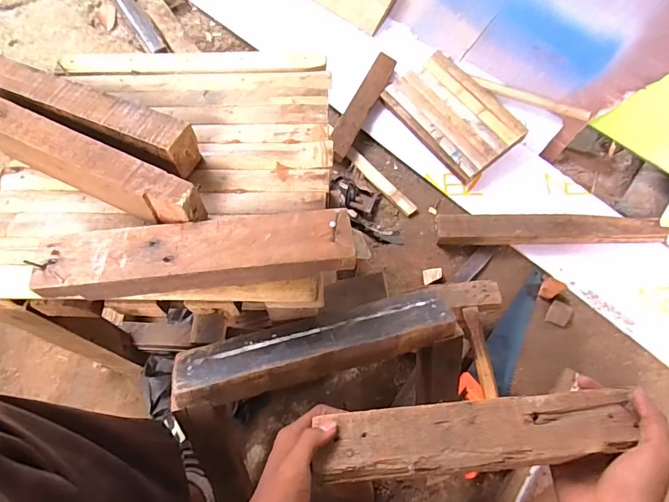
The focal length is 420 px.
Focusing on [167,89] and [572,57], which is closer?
[167,89]

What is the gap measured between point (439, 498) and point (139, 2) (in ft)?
5.233

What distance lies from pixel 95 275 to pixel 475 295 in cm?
62.2

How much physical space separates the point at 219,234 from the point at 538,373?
2.322 ft

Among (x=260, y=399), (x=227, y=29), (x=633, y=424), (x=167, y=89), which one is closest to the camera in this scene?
(x=633, y=424)

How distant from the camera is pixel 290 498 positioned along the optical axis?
34.0 cm

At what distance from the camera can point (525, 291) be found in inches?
36.05

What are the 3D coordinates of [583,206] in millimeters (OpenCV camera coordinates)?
(573, -102, 968)

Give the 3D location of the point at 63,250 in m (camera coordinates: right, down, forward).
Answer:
(-0.264, 0.000, 0.410)

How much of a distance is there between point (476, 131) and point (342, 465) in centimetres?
85.9

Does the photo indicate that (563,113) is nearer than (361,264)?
No

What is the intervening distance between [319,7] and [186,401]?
1.260 meters

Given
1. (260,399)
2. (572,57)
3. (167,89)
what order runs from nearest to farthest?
(167,89), (260,399), (572,57)

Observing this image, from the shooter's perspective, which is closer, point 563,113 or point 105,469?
point 105,469

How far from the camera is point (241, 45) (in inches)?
51.25

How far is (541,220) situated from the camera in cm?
91.0

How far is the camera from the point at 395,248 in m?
0.932

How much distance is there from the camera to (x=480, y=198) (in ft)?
3.243

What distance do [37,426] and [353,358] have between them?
29.5 cm

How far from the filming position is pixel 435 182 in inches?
39.96

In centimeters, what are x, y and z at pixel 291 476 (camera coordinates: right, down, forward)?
(-3.5, 18.4, 34.4)

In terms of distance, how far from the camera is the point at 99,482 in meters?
0.401

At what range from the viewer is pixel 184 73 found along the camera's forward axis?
1.926ft
